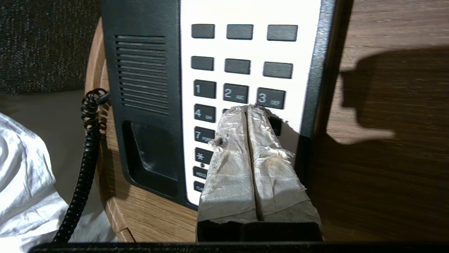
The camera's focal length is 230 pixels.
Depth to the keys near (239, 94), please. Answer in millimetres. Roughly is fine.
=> 126 mm
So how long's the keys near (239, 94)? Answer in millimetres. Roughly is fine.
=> 15 mm
